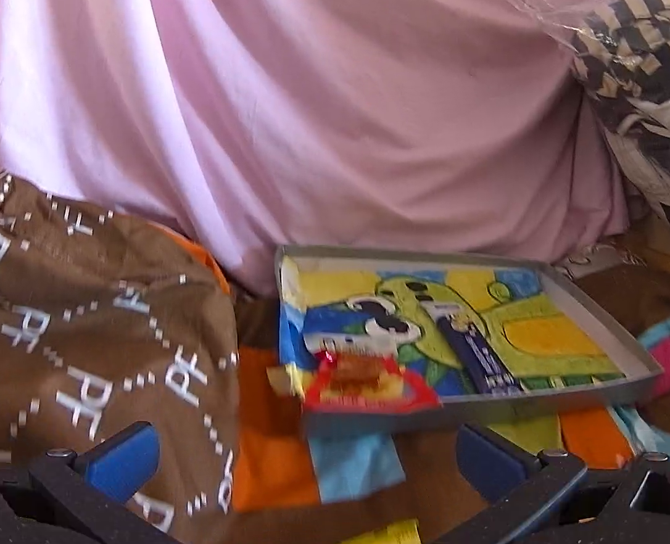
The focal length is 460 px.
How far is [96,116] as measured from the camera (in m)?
0.40

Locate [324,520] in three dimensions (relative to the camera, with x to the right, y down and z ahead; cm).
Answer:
(-0.5, 15.4, 25.8)

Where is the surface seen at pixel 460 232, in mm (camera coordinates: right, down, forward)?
(154, -50, 552)

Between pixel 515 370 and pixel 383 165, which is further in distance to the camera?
pixel 383 165

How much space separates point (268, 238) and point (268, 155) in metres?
0.09

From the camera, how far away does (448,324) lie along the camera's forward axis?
434 mm

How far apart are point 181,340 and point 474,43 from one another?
0.51 m

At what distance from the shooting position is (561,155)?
62.9cm

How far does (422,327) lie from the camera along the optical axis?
444mm

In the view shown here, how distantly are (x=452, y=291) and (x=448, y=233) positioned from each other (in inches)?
2.96

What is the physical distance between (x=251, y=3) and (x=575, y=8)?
1.241 feet

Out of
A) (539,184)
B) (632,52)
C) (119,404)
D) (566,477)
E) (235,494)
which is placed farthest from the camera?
(539,184)

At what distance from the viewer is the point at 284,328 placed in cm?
35.2

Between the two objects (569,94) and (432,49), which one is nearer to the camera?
(432,49)

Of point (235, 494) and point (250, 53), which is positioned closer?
point (235, 494)

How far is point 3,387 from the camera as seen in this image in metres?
0.18

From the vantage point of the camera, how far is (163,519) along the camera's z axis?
18.7cm

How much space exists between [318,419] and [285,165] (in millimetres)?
275

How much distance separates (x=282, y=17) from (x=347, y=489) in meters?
0.45

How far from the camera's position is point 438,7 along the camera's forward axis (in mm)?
495

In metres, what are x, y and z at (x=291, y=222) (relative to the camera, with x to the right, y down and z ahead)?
(-0.046, -0.053, 0.492)

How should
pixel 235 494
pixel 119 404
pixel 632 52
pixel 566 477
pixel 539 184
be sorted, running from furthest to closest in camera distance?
pixel 539 184 > pixel 632 52 > pixel 235 494 > pixel 119 404 > pixel 566 477

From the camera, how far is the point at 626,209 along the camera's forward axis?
620 millimetres
